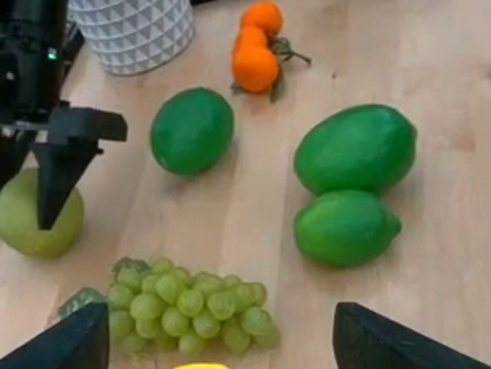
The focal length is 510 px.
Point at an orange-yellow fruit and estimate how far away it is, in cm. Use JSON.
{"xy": [254, 64], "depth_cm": 48.4}
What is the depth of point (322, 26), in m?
0.55
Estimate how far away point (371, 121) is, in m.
0.35
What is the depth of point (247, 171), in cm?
45.5
